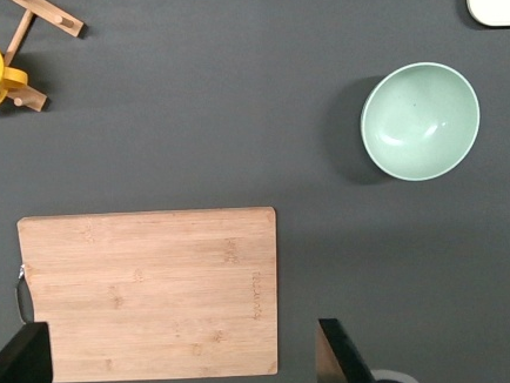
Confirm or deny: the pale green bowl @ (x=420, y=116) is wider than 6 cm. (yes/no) Yes
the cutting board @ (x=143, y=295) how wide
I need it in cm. 32.3 cm
